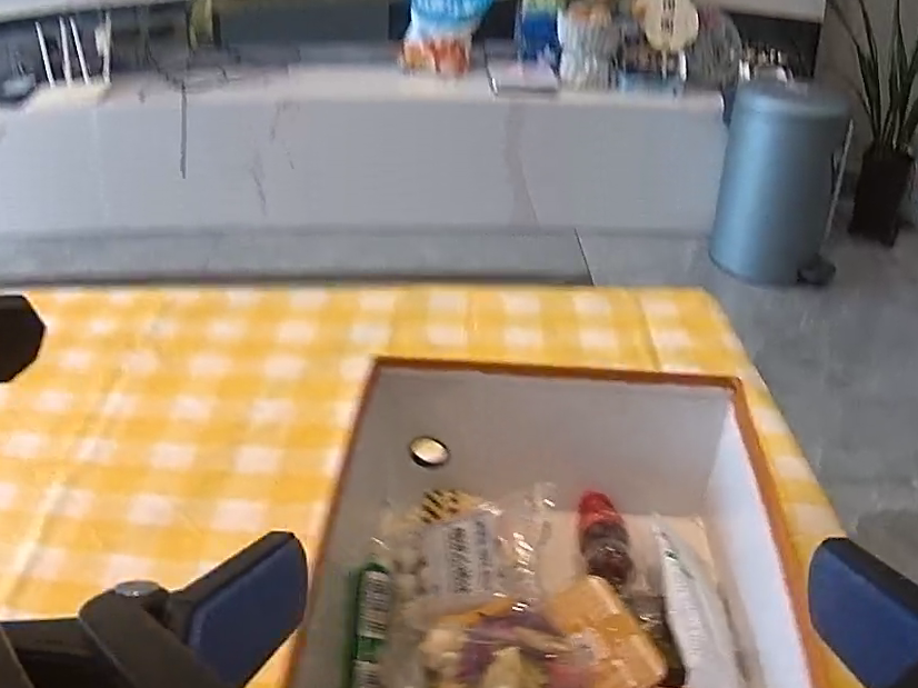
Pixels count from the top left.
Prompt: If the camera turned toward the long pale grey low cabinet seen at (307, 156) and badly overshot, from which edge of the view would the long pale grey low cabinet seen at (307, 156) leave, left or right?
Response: right

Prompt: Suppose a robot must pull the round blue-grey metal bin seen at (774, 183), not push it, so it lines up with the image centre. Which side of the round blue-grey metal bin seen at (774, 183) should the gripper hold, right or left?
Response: left

